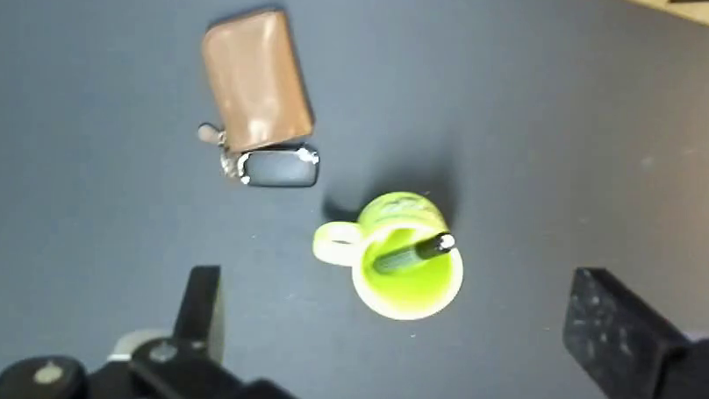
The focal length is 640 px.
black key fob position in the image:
[280, 167]
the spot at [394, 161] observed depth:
60.7 cm.
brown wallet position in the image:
[258, 75]
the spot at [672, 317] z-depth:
65.9 cm.
